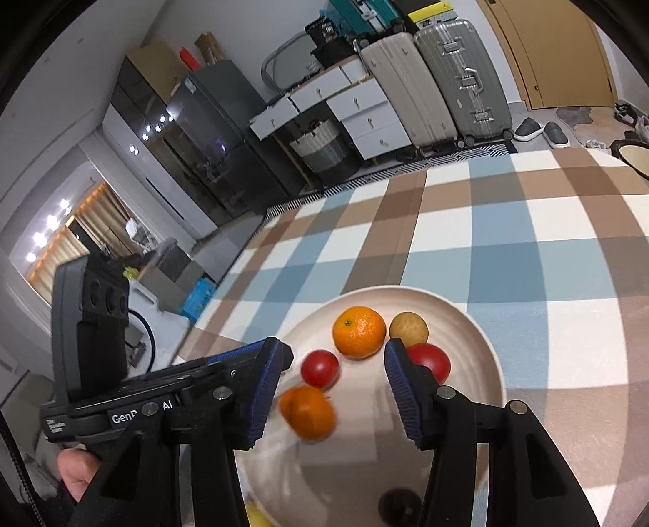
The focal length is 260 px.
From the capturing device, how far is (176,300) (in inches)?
47.86

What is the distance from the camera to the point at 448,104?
1.097 meters

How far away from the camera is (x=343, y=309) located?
0.726 ft

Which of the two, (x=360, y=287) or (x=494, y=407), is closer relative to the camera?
(x=494, y=407)

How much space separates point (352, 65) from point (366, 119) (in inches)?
14.44

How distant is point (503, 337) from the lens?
0.139 m

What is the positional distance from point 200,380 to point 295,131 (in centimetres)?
220.9

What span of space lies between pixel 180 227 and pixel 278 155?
2062mm

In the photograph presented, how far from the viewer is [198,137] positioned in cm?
184.7

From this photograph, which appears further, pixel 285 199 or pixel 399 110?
pixel 285 199

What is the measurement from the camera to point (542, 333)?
0.121 m

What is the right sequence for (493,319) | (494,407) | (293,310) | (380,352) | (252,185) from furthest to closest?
(252,185)
(293,310)
(380,352)
(493,319)
(494,407)

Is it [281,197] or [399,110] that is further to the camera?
[281,197]

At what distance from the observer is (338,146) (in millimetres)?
1669

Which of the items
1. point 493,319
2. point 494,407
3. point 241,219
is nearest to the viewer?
point 494,407

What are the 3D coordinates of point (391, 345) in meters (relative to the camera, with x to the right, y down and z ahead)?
(0.031, 0.038, 0.111)

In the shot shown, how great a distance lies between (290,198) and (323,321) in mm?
1986

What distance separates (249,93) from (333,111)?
0.957m

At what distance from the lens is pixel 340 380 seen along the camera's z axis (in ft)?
0.617

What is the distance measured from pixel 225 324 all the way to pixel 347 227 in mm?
234

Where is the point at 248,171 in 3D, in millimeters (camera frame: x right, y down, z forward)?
(-642, -782, 2003)

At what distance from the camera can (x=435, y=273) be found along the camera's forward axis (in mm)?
217

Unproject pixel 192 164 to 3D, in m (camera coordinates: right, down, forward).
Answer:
(-1.356, -1.038, 2.246)
